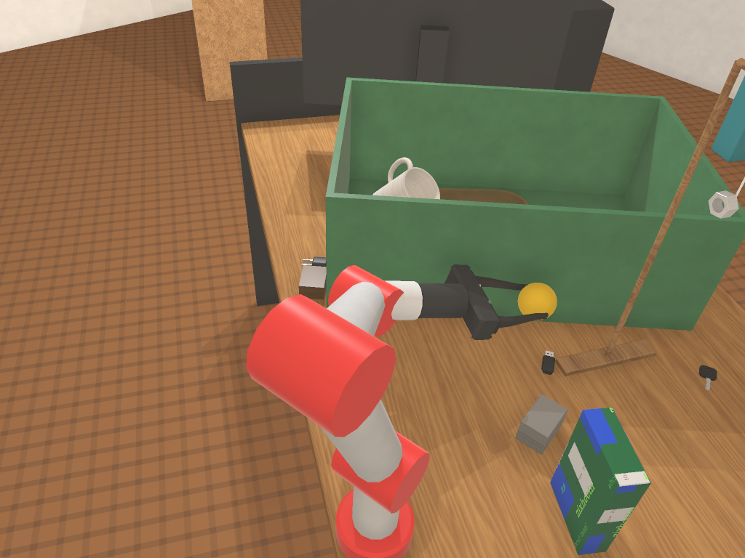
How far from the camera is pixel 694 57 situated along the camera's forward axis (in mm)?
3176

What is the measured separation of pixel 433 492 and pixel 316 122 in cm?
98.3

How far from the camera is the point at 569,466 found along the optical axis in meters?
0.731

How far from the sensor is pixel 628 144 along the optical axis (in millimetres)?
1219

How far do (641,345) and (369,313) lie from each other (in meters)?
0.578

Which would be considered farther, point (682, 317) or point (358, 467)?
point (682, 317)

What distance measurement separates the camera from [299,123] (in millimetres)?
1474

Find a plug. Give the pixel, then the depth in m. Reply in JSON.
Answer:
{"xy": [548, 362], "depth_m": 0.931}

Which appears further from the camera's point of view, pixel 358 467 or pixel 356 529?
pixel 356 529

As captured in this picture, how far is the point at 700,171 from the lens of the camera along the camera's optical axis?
990 millimetres

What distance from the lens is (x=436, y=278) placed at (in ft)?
3.139

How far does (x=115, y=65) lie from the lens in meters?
3.106

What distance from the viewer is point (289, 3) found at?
3901mm

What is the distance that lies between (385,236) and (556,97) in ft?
1.641

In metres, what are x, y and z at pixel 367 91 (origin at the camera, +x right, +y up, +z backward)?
(-0.010, 0.356, -1.168)

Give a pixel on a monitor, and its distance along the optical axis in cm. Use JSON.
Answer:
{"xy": [431, 43], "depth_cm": 121.7}

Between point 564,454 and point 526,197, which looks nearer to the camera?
point 564,454

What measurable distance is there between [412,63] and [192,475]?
1.050 meters

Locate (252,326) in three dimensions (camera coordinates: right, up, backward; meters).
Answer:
(-0.353, -0.140, -1.802)
